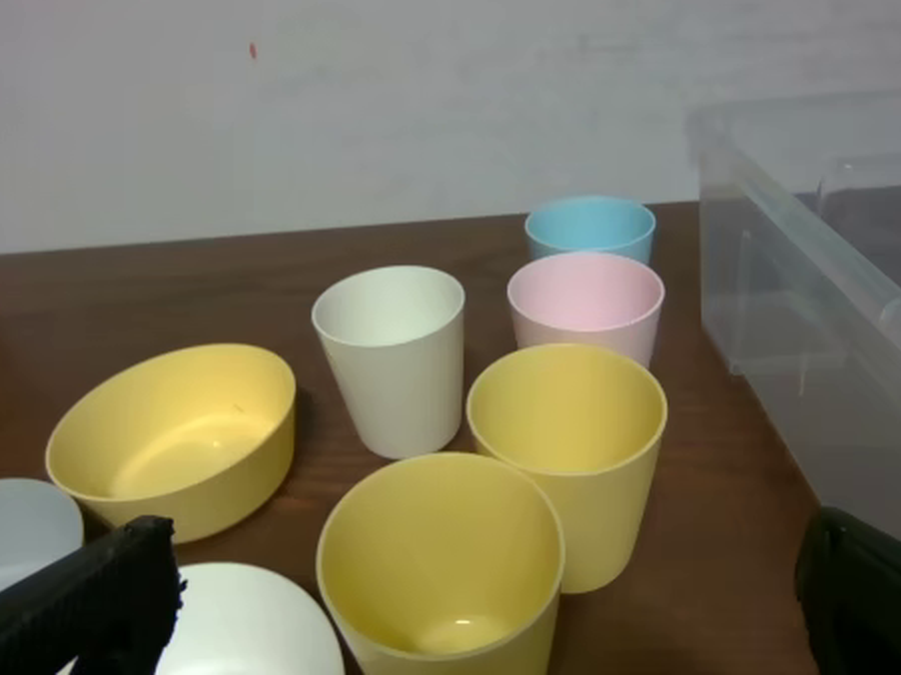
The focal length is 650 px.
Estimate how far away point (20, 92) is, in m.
0.562
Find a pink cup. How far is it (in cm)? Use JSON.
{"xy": [586, 296], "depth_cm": 35.5}
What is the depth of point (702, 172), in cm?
37.2
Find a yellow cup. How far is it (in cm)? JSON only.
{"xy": [564, 408], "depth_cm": 29.3}
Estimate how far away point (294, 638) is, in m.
0.233
